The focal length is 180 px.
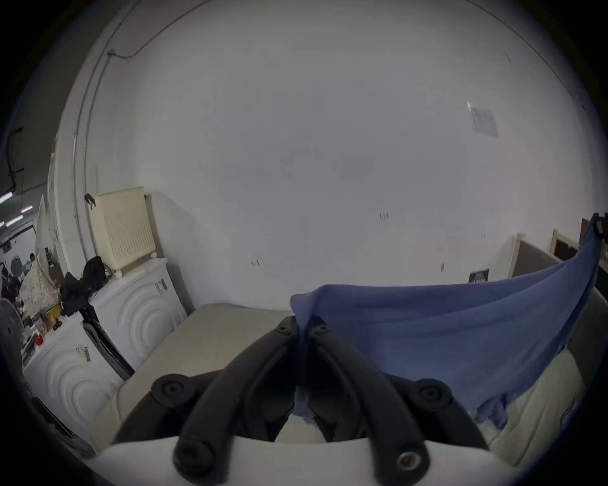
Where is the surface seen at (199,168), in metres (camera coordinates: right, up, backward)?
(-0.564, 0.406, -0.802)

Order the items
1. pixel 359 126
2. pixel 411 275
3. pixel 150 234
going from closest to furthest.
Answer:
pixel 359 126 < pixel 411 275 < pixel 150 234

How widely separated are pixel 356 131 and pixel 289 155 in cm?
30.2

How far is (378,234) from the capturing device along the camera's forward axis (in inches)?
29.43

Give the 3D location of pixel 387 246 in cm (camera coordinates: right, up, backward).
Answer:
(37.6, -1.4, -75.7)

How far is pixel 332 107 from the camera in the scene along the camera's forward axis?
2.011 feet

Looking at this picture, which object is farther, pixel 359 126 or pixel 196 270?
pixel 196 270

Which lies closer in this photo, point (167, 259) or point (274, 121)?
point (274, 121)

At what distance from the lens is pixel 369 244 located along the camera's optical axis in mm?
769

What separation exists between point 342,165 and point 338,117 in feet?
0.703

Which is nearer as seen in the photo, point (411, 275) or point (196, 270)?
point (411, 275)

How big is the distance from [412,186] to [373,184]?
179 millimetres

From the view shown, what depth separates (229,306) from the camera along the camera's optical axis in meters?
0.977

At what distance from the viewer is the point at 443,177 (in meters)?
0.610

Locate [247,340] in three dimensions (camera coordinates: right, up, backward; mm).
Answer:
(-256, -434, -705)

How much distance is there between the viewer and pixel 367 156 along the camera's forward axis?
2.157ft

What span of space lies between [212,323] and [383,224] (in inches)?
38.49

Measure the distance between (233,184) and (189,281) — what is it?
756mm

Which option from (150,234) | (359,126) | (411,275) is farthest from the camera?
(150,234)

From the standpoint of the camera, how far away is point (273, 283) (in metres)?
0.922

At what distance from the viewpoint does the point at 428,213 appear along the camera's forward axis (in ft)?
2.212

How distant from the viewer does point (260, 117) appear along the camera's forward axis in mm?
675

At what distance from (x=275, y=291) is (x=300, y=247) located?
29.0cm
